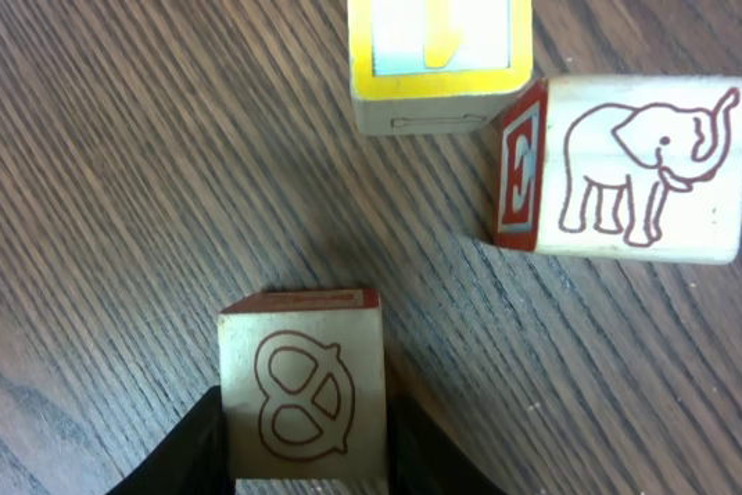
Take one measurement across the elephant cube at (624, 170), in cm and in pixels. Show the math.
True size ~ 2.8 cm
Edge pixels: (619, 256), (630, 77)
Apparent size = sqrt((630 - 619)**2 + (256 - 77)**2) = 179 px
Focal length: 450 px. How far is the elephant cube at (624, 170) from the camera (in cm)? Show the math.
Depth = focal length * true size / apparent size = 450 * 2.8 / 179 = 7.0 cm
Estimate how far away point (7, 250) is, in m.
0.118
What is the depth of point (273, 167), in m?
0.108
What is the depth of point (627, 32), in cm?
9.8
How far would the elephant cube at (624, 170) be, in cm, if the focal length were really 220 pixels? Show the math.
Depth = focal length * true size / apparent size = 220 * 2.8 / 179 = 3.4 cm
